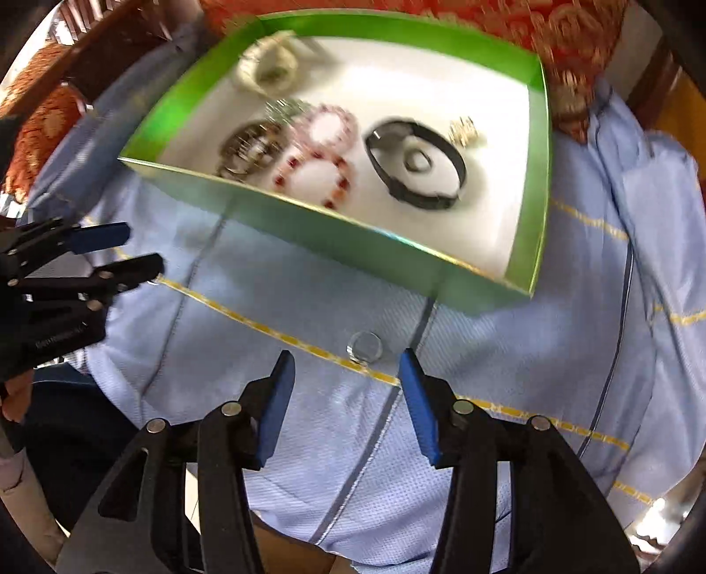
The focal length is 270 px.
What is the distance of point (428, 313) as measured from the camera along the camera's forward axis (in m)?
0.154

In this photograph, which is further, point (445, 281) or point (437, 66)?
point (437, 66)

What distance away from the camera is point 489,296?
0.103 m

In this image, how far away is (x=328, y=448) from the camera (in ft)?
0.463

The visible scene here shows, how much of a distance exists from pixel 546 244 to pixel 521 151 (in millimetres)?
81

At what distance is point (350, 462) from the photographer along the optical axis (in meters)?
0.136

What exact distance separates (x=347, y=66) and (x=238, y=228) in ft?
0.647

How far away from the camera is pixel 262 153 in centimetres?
18.7

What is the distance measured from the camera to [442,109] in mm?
183

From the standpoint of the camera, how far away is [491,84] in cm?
16.0

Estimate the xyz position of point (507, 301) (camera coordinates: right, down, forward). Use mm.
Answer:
(65, 6, 99)

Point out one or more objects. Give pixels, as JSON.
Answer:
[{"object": "small clear ring", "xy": [363, 347]}]

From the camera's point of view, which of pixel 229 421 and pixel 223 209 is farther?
pixel 223 209

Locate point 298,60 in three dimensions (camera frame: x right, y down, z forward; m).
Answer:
(-0.055, -0.244, 0.212)

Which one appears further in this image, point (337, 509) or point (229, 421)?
point (337, 509)

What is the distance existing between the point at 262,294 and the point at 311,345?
0.047m

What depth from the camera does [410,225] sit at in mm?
165

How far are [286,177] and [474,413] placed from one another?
185mm
